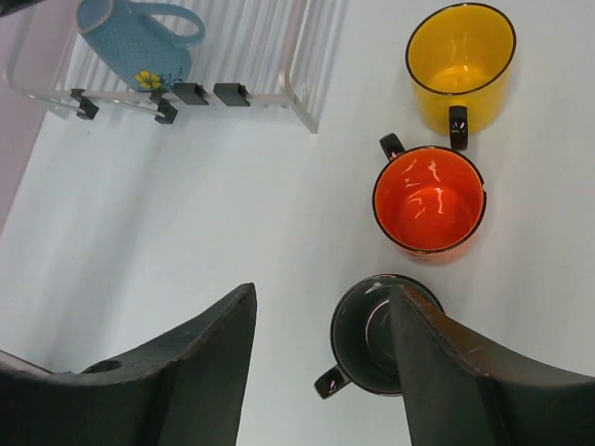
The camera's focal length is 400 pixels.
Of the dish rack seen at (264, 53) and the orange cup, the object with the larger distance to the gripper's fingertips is the dish rack.
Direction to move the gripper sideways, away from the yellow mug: left.
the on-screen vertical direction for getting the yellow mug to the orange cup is down
